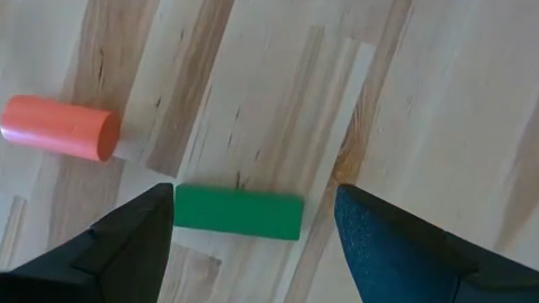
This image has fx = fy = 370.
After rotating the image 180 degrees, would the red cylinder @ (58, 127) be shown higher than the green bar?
no

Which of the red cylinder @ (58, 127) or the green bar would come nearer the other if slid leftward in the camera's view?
the green bar

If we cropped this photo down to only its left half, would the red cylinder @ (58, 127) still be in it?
yes

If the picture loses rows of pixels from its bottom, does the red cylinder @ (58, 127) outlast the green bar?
yes

